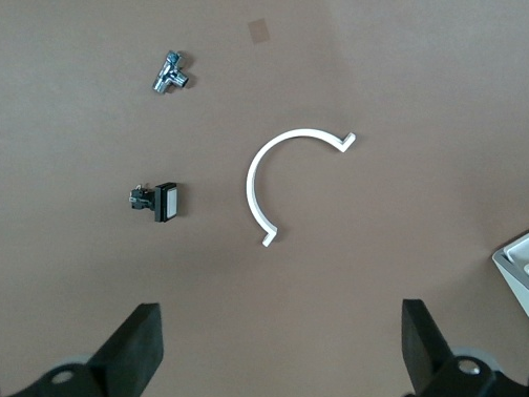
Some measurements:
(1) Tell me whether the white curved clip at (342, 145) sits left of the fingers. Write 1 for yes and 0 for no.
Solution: 0
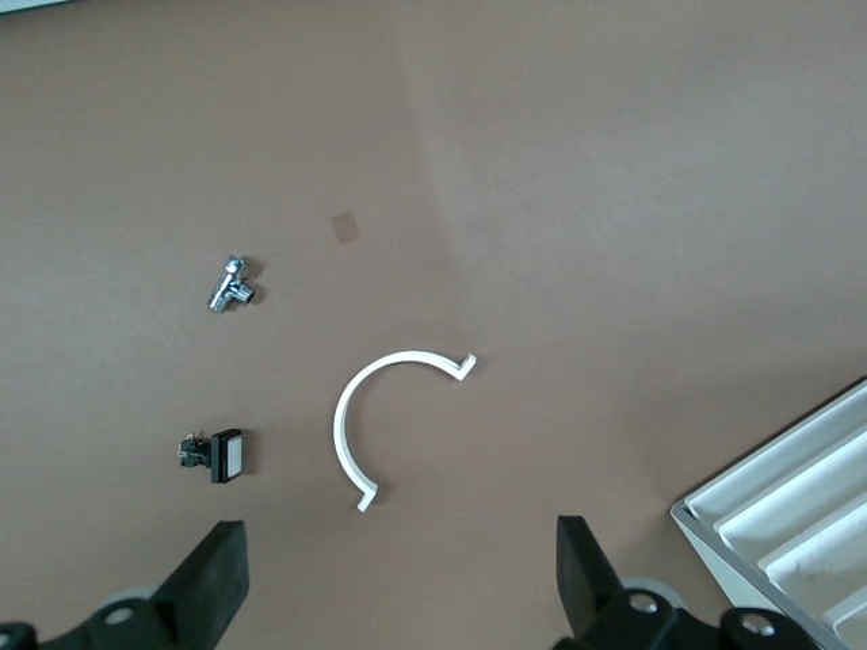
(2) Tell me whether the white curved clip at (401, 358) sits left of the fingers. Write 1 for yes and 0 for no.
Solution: 1
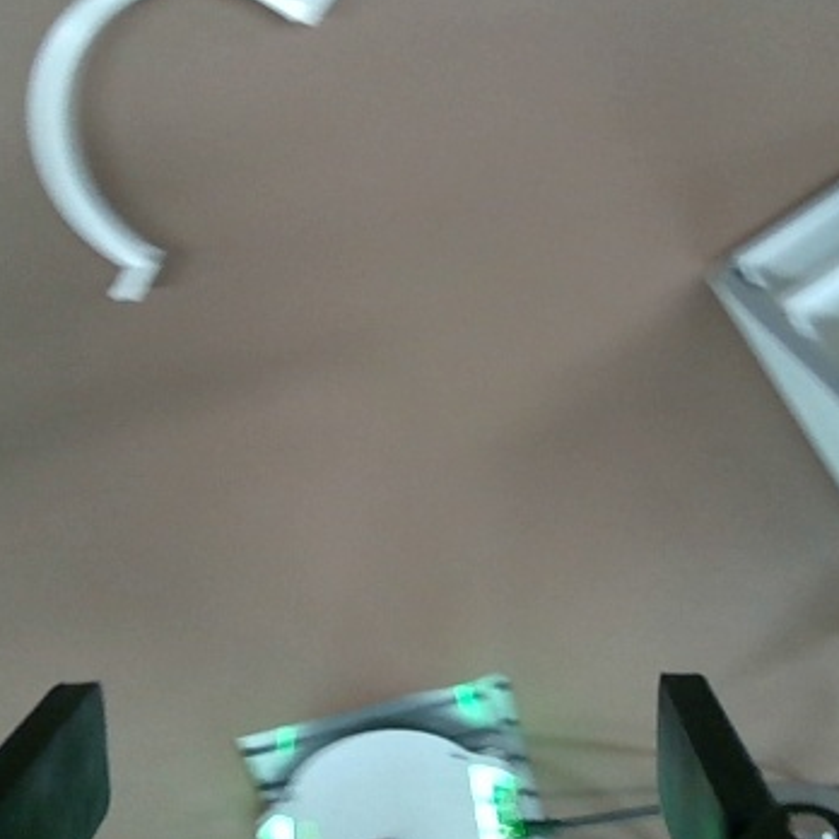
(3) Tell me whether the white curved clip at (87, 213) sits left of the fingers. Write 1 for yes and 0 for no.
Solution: 1
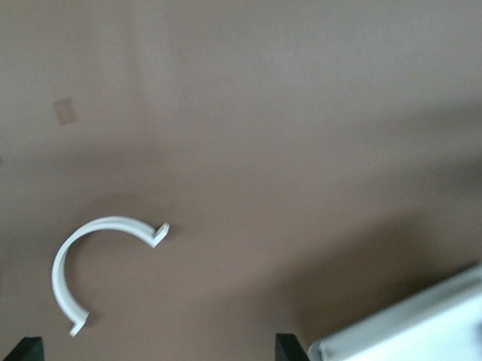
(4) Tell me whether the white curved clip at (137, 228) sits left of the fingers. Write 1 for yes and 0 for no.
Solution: 1
